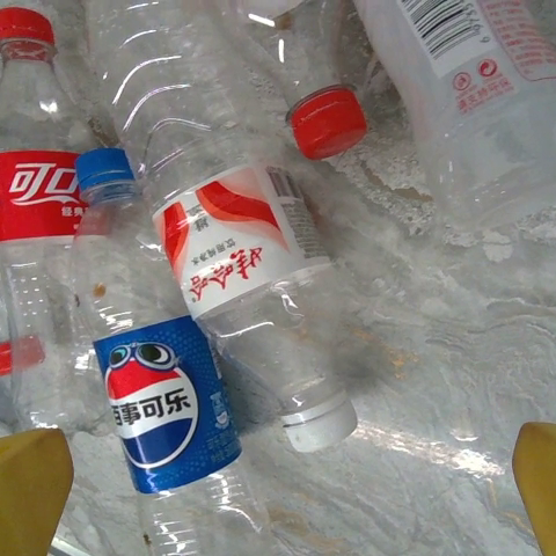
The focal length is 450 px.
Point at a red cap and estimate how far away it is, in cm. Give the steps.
Pixel: (329, 124)
Edges: (295, 138), (360, 108)
Size in the image = √((360 − 295)² + (138 − 108)²) = 72 px
True size ≈ 2.9 cm
Depth = focal length × true size ÷ size in the image = 450 × 2.9 ÷ 72 = 18.1 cm
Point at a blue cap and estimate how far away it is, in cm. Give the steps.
Pixel: (100, 165)
Edges: (98, 148), (106, 182)
Size in the image = √((106 − 98)² + (182 − 148)²) = 35 px
True size ≈ 1.8 cm
Depth = focal length × true size ÷ size in the image = 450 × 1.8 ÷ 35 = 23.1 cm
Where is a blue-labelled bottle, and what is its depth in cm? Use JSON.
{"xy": [198, 506], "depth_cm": 22.3}
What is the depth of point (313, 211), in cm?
23.1
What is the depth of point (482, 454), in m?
0.207
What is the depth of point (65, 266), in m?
0.250
